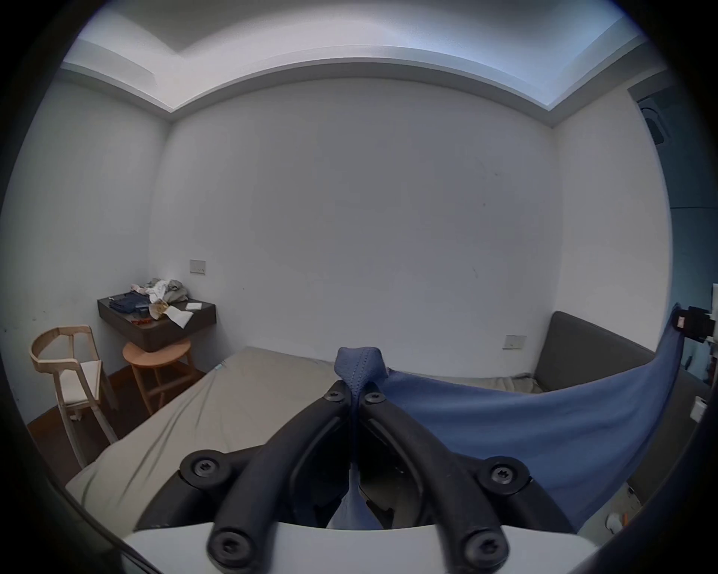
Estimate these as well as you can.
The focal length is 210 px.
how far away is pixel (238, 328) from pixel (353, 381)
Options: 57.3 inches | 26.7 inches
57.3 inches
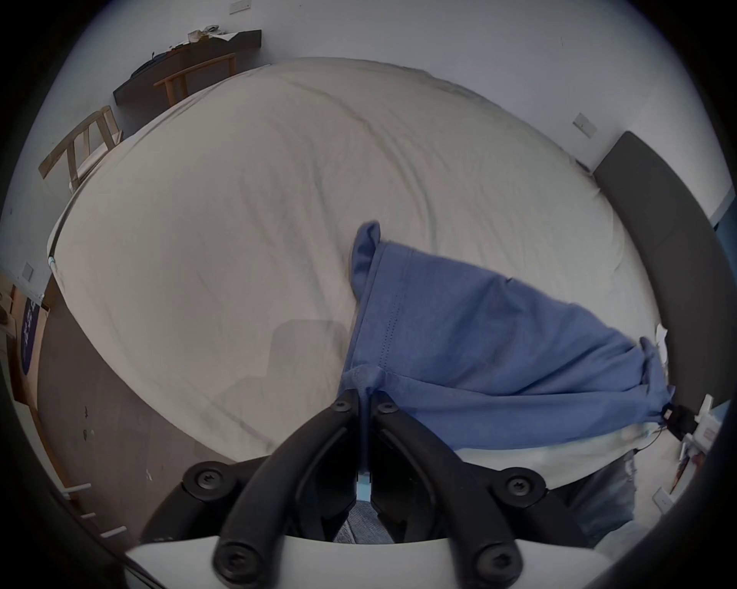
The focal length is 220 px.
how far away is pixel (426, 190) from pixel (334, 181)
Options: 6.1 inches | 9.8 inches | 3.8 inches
3.8 inches
